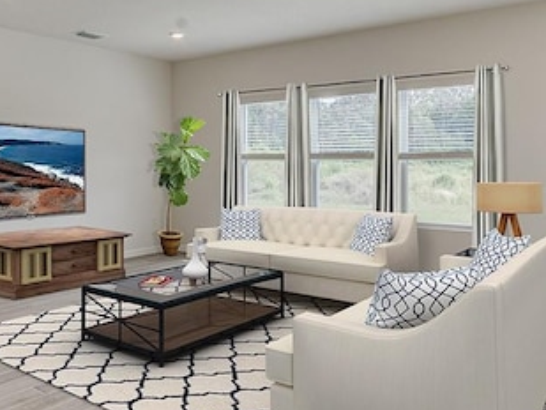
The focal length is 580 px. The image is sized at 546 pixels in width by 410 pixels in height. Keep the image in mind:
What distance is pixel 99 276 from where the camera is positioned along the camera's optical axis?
577cm

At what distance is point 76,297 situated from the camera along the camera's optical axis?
5.04m

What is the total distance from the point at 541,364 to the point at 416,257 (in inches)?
108

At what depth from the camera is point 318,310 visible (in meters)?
5.00

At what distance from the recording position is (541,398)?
2664 millimetres

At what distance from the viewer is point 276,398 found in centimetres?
234

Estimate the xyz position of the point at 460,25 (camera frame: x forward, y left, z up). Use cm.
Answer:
(575, -170, 167)

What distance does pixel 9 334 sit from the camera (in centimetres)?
383

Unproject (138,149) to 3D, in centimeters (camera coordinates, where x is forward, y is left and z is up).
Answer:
(733, 175, 72)

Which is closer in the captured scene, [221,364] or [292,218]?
[221,364]

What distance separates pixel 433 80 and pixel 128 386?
14.0 feet

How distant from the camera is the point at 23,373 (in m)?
3.14

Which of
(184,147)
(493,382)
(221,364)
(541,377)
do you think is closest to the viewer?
(493,382)

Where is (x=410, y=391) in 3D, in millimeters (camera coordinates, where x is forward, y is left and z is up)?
(2015, -449, -624)

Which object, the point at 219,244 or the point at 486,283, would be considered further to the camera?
the point at 219,244

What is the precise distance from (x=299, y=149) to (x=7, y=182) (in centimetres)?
322

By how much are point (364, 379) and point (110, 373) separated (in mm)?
1709

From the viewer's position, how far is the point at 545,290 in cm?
284

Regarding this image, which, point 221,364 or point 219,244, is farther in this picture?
point 219,244

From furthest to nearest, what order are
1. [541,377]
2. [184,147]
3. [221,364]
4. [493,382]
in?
[184,147] → [221,364] → [541,377] → [493,382]

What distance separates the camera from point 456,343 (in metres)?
1.93

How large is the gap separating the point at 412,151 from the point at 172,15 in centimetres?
273

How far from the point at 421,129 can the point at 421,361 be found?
171 inches
